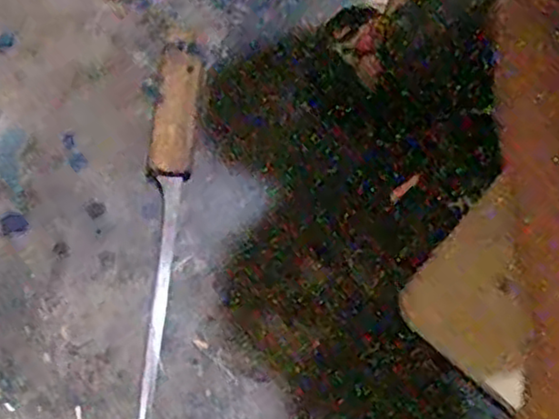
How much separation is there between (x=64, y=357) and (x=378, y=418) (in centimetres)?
22.5

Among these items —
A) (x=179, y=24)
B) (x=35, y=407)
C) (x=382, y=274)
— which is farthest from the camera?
(x=179, y=24)

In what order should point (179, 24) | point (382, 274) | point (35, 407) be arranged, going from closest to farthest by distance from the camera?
point (35, 407)
point (382, 274)
point (179, 24)

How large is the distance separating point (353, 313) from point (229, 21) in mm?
281

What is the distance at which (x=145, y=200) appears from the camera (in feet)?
1.776

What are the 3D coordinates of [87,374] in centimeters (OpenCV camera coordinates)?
(-13.5, 11.6, 49.7)

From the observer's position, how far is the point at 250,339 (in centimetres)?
51.7

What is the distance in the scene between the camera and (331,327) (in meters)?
0.526

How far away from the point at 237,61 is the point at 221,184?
4.40 inches

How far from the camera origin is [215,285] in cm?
52.9

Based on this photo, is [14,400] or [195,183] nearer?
[14,400]

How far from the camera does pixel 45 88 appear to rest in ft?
1.919

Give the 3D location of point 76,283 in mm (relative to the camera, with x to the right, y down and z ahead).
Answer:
(-149, 54, 518)

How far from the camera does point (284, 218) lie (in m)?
0.559

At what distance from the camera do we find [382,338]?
0.517 m

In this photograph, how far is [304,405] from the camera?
49.9cm

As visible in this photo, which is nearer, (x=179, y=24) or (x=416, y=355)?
(x=416, y=355)

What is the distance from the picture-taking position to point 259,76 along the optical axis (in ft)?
1.942

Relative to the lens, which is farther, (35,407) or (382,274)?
(382,274)

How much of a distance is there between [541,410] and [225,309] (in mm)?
226

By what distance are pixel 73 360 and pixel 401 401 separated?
0.232 metres

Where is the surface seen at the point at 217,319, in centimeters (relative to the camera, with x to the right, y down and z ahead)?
(-4.5, 8.0, 51.9)
